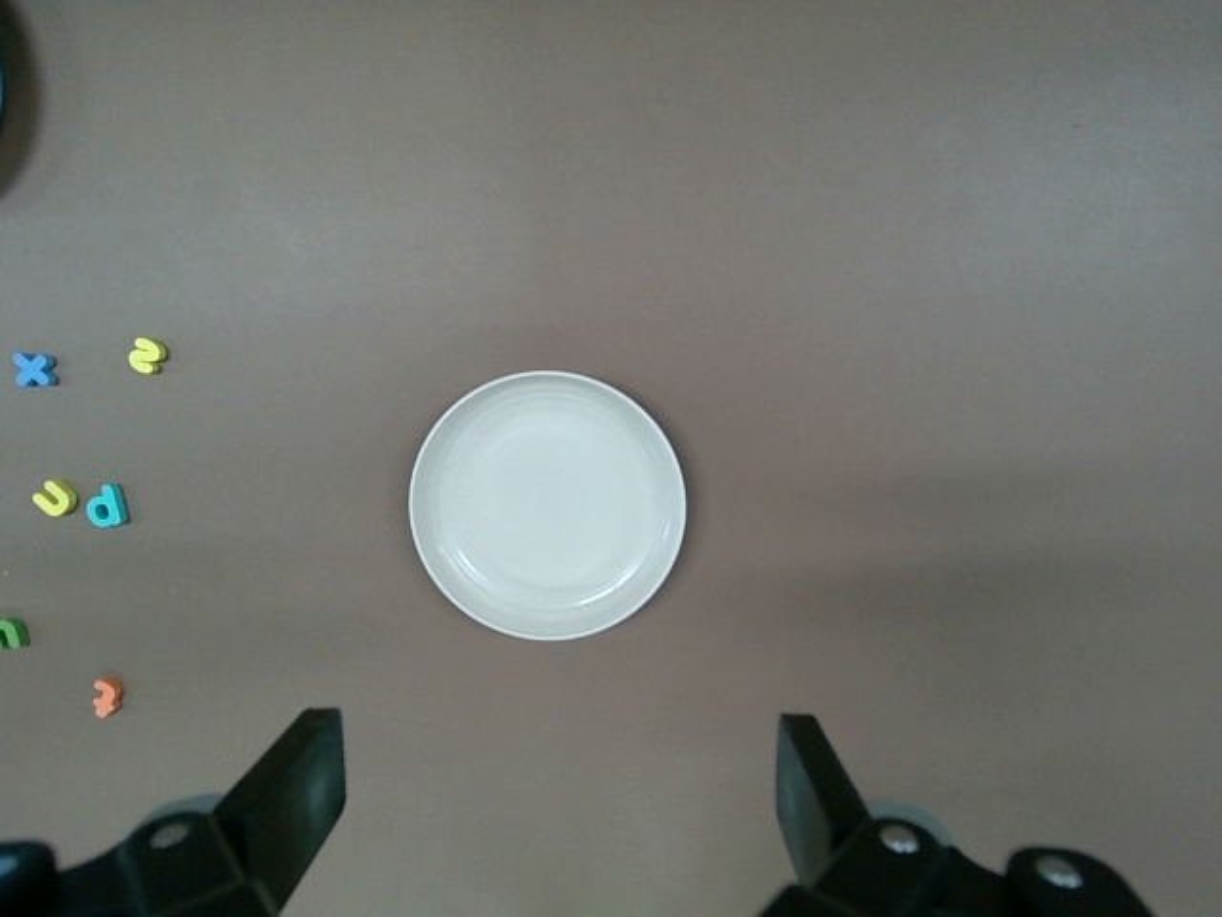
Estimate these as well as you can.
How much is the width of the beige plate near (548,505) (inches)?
7.9 inches
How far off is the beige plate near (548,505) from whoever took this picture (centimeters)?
54.9 centimeters
